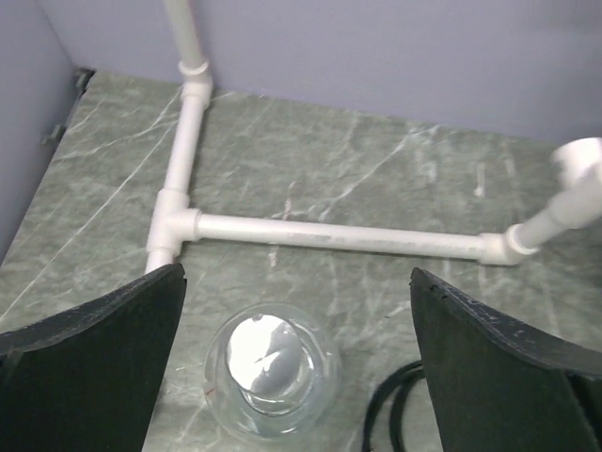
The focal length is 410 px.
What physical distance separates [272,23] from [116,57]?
21.6 cm

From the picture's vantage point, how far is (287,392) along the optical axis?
0.370m

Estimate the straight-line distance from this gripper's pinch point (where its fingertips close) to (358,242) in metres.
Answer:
0.281

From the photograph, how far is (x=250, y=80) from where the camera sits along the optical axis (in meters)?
0.510

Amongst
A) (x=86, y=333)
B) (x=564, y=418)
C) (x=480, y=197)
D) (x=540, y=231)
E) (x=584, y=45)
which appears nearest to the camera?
(x=564, y=418)

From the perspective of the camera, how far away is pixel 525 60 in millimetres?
416

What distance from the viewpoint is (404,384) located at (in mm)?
384

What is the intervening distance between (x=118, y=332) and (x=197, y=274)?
0.335 meters

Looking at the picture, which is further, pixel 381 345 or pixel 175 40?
pixel 175 40

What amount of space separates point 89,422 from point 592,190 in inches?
13.40

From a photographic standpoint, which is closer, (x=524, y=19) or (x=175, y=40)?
(x=524, y=19)

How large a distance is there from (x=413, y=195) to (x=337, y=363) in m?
0.210

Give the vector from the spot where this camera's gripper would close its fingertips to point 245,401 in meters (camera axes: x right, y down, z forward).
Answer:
(-0.048, 0.141, 0.220)

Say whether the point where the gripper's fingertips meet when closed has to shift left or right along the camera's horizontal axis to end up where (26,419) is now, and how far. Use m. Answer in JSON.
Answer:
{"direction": "left", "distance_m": 0.045}

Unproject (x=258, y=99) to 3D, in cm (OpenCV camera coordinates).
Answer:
(-5.4, -16.2, 52.3)

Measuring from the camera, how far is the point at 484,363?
0.085 metres

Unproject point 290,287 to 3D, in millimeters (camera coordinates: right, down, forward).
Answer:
(-11, 64, 426)

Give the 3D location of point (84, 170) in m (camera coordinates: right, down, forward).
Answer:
(-0.250, -0.064, 0.475)

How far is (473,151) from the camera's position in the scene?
19.64 inches

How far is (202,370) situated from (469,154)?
0.394m

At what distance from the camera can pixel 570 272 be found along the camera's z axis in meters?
0.438

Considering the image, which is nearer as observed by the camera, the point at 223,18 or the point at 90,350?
the point at 90,350

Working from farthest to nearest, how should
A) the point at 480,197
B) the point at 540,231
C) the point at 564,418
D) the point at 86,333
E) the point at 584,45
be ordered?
the point at 480,197 > the point at 584,45 > the point at 540,231 > the point at 86,333 > the point at 564,418

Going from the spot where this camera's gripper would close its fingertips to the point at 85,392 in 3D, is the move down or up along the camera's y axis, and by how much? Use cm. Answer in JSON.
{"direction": "down", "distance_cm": 1.7}

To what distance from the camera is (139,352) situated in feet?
0.371

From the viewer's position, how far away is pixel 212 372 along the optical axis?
0.389 metres

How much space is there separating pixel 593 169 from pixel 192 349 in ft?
1.235
